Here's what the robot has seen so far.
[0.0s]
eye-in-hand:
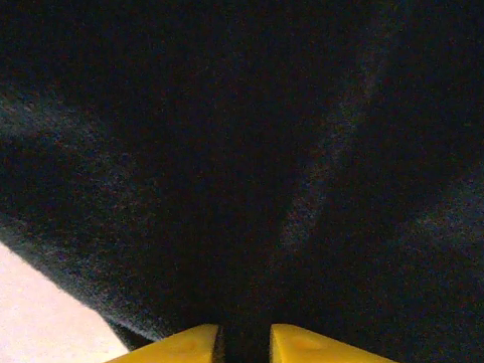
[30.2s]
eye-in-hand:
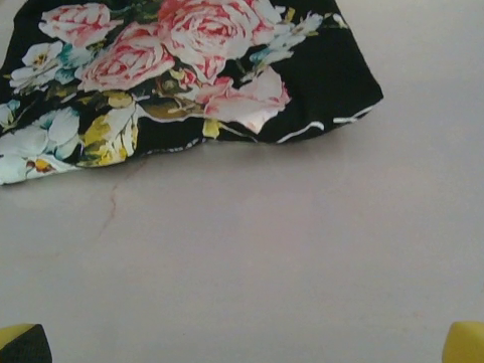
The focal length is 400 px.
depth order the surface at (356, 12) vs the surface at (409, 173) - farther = the surface at (356, 12)
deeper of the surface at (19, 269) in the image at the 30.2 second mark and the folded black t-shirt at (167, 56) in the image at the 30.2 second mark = the folded black t-shirt at (167, 56) in the image at the 30.2 second mark
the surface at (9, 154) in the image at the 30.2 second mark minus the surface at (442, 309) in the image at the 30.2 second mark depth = 4.9 cm
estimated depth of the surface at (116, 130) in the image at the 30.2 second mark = 20.8 cm
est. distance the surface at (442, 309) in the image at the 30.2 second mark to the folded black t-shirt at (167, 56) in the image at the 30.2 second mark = 19.8 cm
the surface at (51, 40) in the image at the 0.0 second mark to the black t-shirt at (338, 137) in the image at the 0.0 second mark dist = 5.8 cm
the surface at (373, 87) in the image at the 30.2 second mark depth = 21.2 cm
